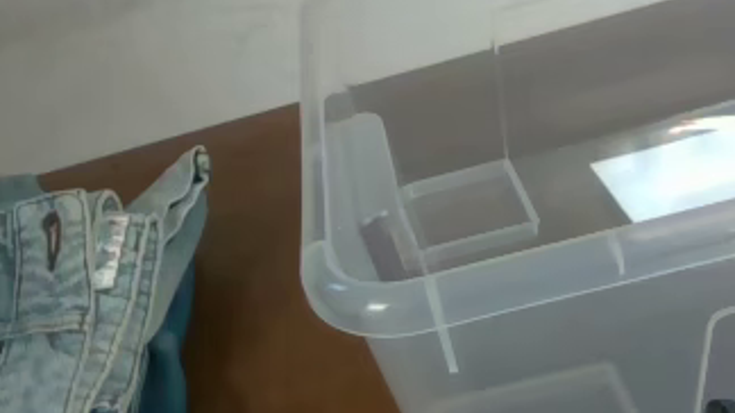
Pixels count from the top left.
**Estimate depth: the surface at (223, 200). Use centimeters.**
around 51.1 cm

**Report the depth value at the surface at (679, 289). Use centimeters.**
around 19.0 cm

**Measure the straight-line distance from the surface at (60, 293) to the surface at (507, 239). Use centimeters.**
around 22.7 cm

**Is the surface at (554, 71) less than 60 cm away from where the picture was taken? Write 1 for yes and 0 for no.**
1

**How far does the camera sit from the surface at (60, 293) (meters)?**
around 0.343 m

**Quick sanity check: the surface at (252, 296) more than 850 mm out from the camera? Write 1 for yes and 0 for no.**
0

